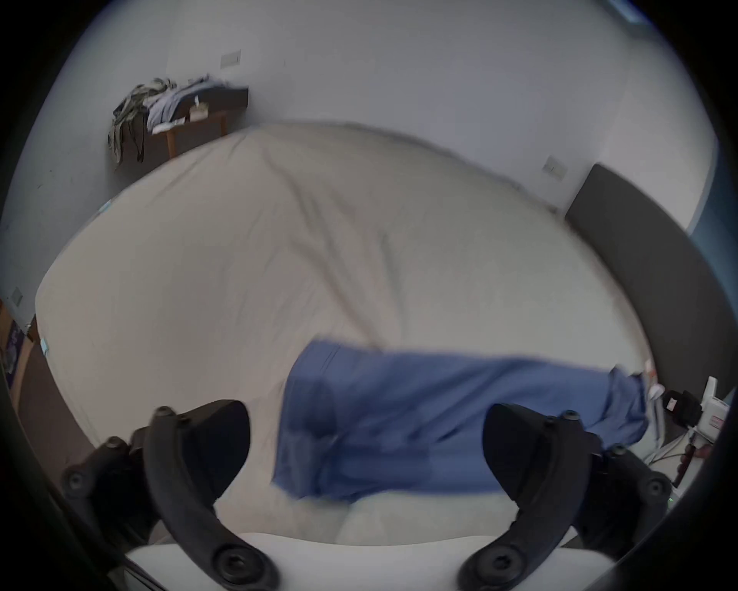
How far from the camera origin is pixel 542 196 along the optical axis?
41.33 inches

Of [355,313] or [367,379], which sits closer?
[367,379]

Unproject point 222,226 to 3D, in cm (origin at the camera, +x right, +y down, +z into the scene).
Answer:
(-23.3, -11.1, 28.7)

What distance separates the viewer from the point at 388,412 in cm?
18.5

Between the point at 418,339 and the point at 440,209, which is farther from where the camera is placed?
the point at 440,209

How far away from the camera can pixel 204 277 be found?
223 mm

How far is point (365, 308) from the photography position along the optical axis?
0.247 metres

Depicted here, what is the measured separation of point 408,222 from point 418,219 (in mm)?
33

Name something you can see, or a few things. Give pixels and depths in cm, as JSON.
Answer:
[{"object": "shirt", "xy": [418, 419], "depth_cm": 18.5}]

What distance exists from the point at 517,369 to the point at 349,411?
0.223m

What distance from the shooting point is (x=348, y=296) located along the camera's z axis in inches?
9.89

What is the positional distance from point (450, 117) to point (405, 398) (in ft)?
4.440

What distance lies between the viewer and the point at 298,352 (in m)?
0.198

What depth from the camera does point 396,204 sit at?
439 mm

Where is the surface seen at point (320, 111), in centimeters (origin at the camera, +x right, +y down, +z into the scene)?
(-28.6, -108.9, 96.7)

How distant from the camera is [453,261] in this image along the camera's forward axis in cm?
35.4

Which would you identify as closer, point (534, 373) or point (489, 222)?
point (534, 373)

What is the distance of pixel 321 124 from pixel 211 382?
55.92 inches
